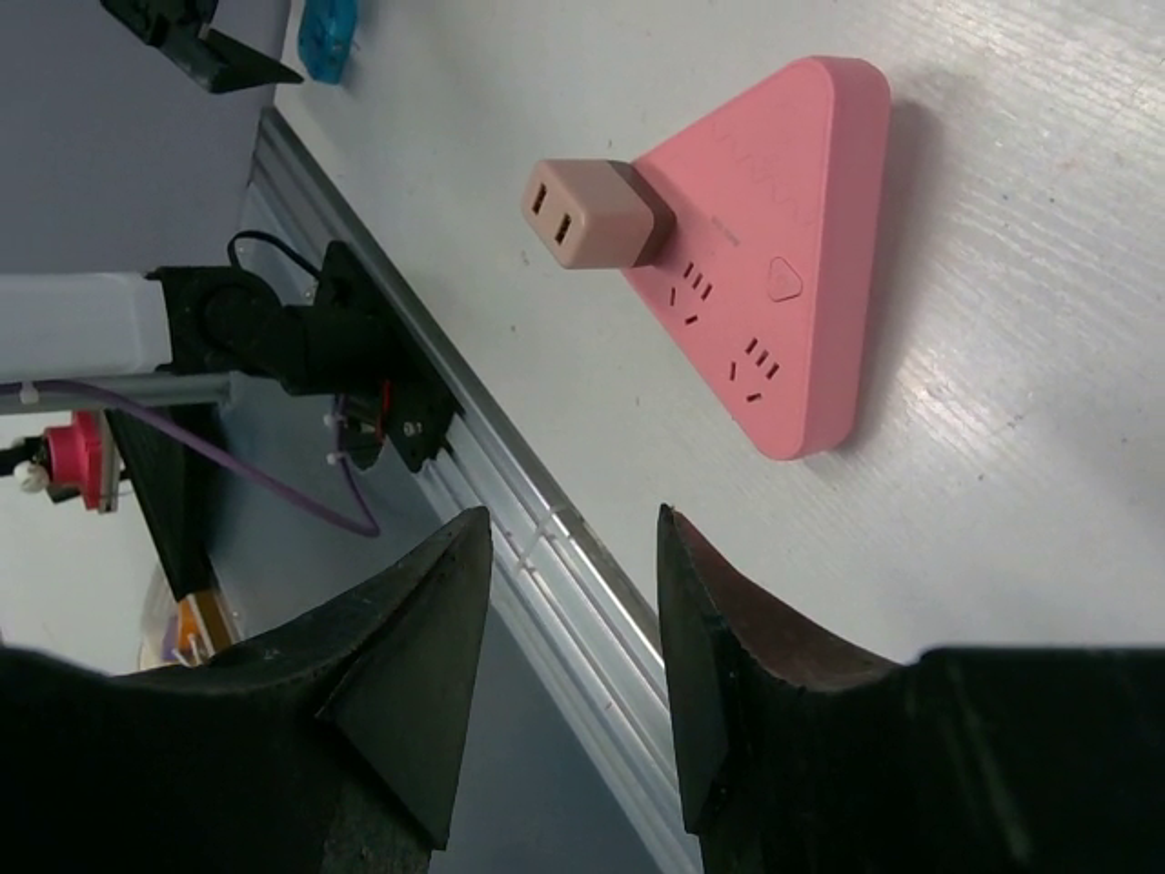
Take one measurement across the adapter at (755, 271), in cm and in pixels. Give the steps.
Actual span ~ 12.8 cm
Edge pixels: (696, 123), (826, 449)
Apparent span = sqrt((826 - 696)**2 + (449 - 123)**2) = 351 px
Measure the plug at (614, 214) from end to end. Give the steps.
Actual span ~ 5.8 cm
Edge pixels: (522, 211), (673, 216)
Apparent span = sqrt((673 - 522)**2 + (216 - 211)**2) = 151 px
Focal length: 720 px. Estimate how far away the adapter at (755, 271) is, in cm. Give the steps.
Depth = focal length * actual span / apparent span = 720 * 12.8 / 351 = 26.3 cm
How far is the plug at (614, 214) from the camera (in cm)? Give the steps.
Depth = focal length * actual span / apparent span = 720 * 5.8 / 151 = 27.7 cm
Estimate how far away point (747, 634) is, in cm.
8.1
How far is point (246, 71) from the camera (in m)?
0.49
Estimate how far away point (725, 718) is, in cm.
6.7
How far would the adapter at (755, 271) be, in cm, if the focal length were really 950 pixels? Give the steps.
Depth = focal length * actual span / apparent span = 950 * 12.8 / 351 = 34.6 cm
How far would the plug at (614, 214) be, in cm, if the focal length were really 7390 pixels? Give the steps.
Depth = focal length * actual span / apparent span = 7390 * 5.8 / 151 = 283.9 cm
